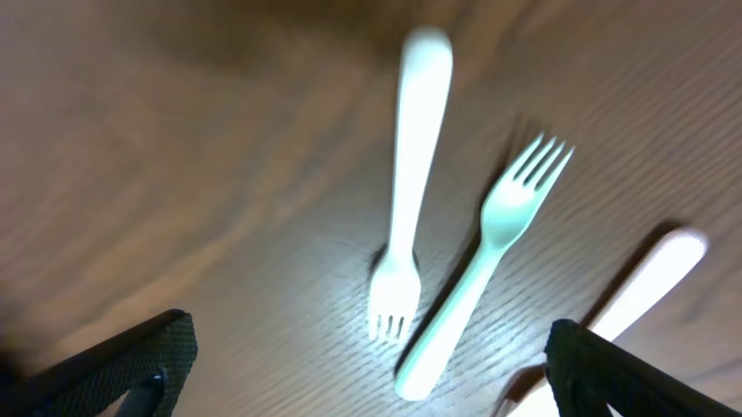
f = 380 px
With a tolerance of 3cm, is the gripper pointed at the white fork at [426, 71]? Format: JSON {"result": false}
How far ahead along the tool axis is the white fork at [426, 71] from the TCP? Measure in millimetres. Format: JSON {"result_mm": 106}
